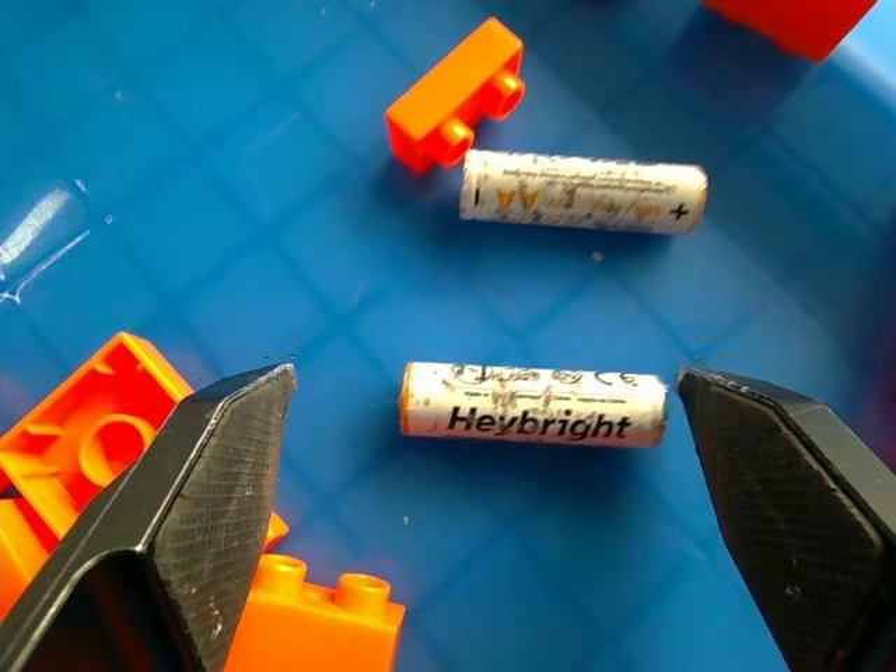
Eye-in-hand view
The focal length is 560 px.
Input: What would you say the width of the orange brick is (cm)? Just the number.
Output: 1.5
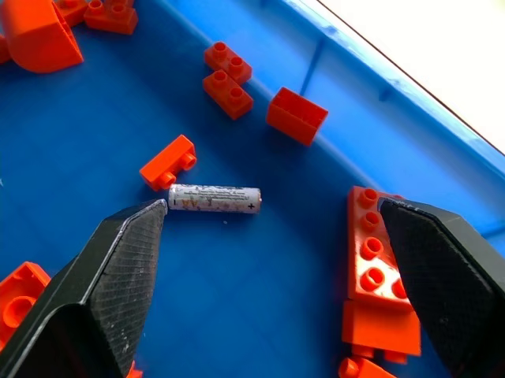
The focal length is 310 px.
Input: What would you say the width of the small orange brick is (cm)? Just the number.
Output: 1.4
